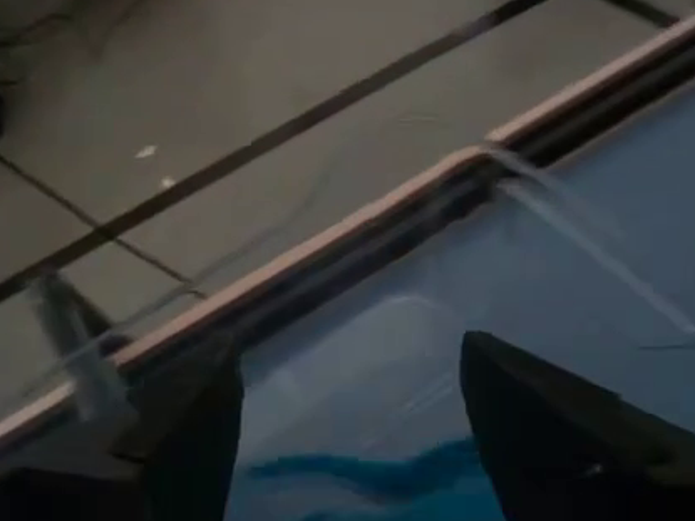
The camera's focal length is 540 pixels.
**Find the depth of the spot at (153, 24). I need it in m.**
2.091

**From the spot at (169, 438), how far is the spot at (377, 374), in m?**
0.197

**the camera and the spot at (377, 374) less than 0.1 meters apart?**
no

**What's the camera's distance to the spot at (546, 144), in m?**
0.310

